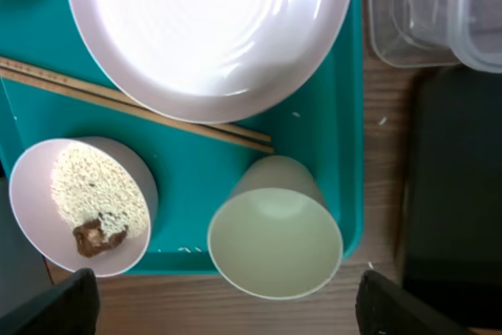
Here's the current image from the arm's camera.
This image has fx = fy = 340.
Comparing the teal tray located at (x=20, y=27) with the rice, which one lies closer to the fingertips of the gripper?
The rice

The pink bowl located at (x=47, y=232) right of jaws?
Nope

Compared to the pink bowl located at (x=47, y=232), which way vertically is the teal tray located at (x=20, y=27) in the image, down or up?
Up

